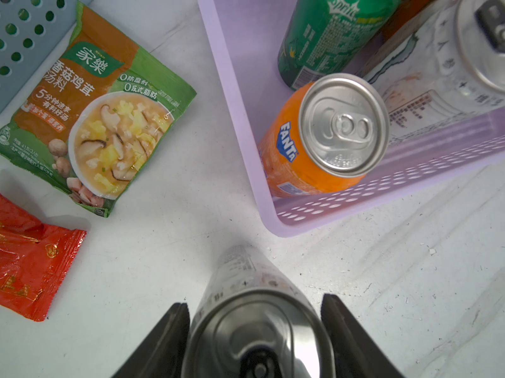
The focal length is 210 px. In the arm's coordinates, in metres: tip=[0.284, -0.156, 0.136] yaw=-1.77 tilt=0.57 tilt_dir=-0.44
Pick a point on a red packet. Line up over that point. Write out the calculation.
Red packet: at (4, 252)
Spot straight below the gripper: (243, 309)
Error right in the picture ≈ -0.183 m
Error up in the picture ≈ 0.009 m
Picture right, in the arm's axes = (cos(yaw), sin(yaw)) = (cos(-1.77), sin(-1.77)) = (-0.198, -0.980)
Picture up, in the arm's axes = (-sin(yaw), cos(yaw)) = (0.980, -0.198)
Move = error right · picture right + error up · picture up = -0.183 · (-0.198, -0.980) + 0.009 · (0.980, -0.198) = (0.045, 0.178) m
Goal = tip + move = (0.284, -0.156) + (0.045, 0.178) = (0.329, 0.022) m
Length of the move = √(0.045² + 0.178²) = 0.184 m
Lined up already (within 0.02 m)? 0.184 ≥ 0.02, so no
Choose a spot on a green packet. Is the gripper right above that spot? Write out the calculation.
Green packet: at (93, 114)
Spot straight below the gripper: (243, 309)
Error right in the picture ≈ -0.123 m
Error up in the picture ≈ 0.124 m
Picture right, in the arm's axes = (cos(yaw), sin(yaw)) = (cos(-1.77), sin(-1.77)) = (-0.198, -0.980)
Picture up, in the arm's axes = (-sin(yaw), cos(yaw)) = (0.980, -0.198)
Move = error right · picture right + error up · picture up = -0.123 · (-0.198, -0.980) + 0.124 · (0.980, -0.198) = (0.146, 0.096) m
Goal = tip + move = (0.284, -0.156) + (0.146, 0.096) = (0.430, -0.060) m
Length of the move = √(0.146² + 0.096²) = 0.175 m
Lined up (within 0.02 m)? 0.175 ≥ 0.02, so no
